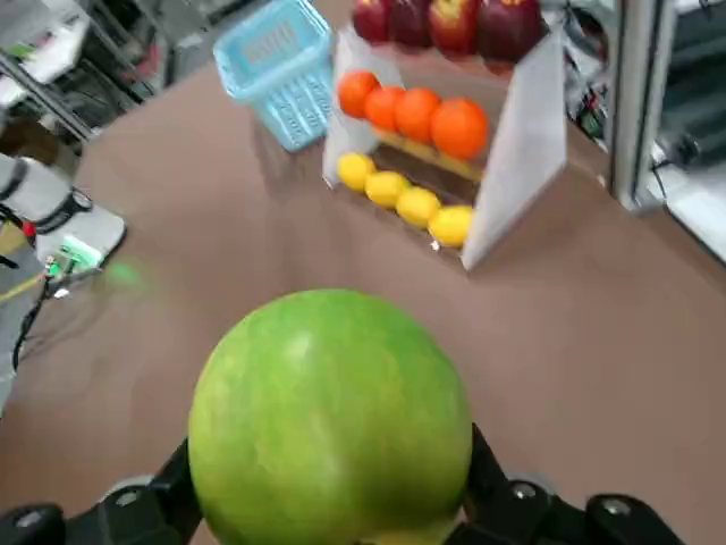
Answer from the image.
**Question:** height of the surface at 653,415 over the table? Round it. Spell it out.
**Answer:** Zero centimetres.

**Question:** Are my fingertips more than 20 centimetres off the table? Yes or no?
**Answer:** Yes.

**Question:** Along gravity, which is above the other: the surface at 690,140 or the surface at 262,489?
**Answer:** The surface at 262,489.

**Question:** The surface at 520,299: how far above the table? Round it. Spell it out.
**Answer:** Zero centimetres.

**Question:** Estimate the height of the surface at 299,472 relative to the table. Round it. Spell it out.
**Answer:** Forty-four centimetres.

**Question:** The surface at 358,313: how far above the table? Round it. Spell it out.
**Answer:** Forty-three centimetres.

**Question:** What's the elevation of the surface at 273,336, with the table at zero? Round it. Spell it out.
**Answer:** Forty-four centimetres.

